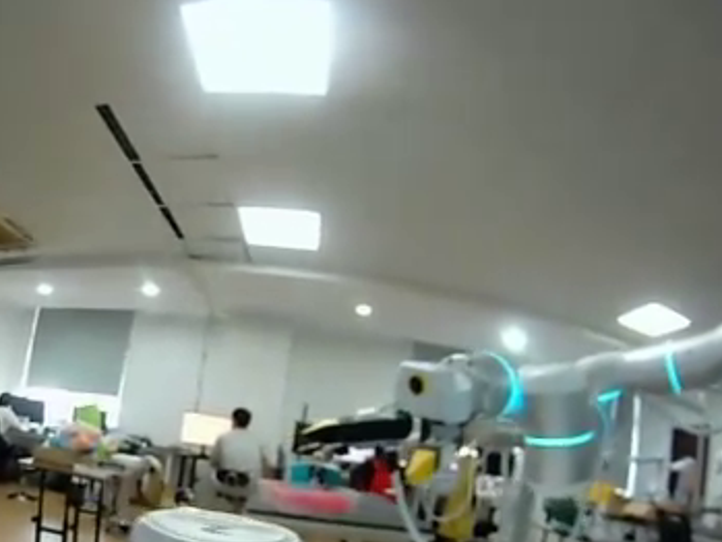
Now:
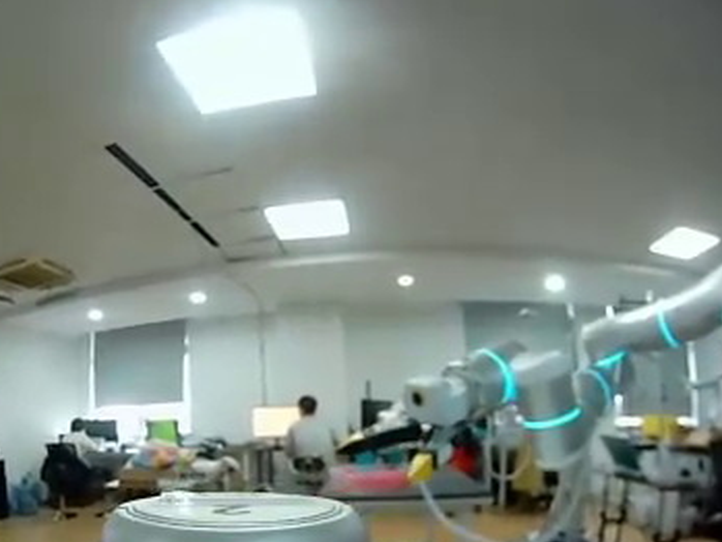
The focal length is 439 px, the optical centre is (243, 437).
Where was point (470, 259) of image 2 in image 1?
[434, 299]
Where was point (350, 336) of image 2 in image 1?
[296, 356]
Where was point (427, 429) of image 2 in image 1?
[419, 424]
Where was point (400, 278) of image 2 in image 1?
[358, 306]
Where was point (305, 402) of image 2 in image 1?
[239, 414]
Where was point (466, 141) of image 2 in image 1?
[461, 177]
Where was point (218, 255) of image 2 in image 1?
[181, 248]
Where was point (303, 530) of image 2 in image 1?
moved
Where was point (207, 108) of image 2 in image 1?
[211, 86]
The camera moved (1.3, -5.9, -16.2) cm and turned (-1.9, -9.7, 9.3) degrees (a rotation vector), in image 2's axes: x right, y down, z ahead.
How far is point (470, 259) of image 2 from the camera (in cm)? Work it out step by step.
Match in image 1: (434, 299)
Lens distortion: too large to triangulate
Estimated depth ≈ 355.9 cm
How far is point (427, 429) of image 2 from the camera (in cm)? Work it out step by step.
Match in image 1: (419, 424)
Lens distortion: too large to triangulate
Estimated depth ≈ 61.3 cm
